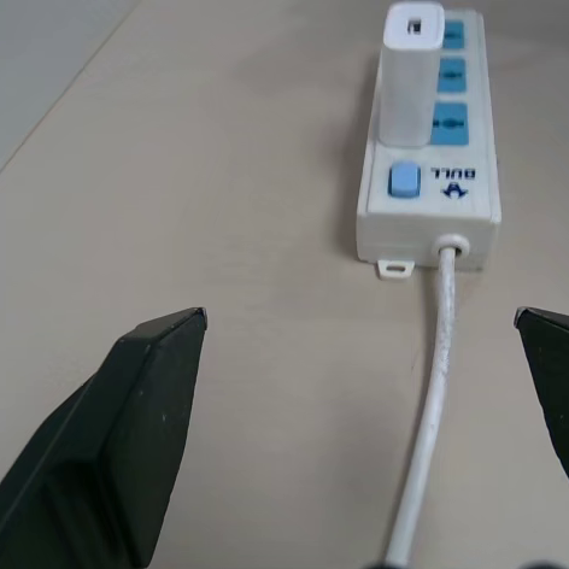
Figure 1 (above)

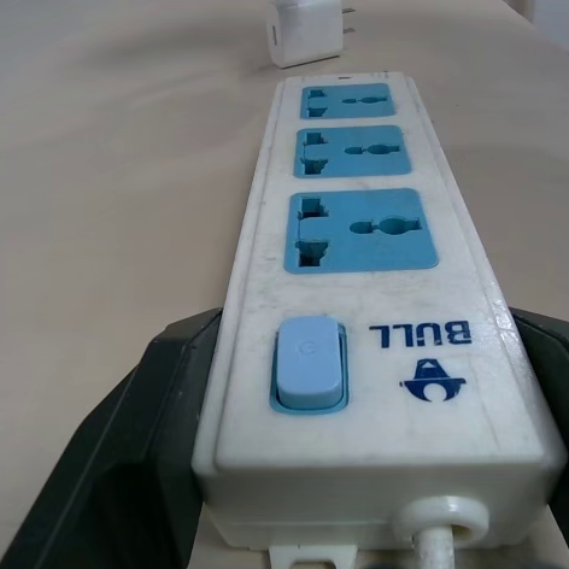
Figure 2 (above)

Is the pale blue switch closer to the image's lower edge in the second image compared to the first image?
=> yes
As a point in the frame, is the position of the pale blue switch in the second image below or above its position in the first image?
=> below
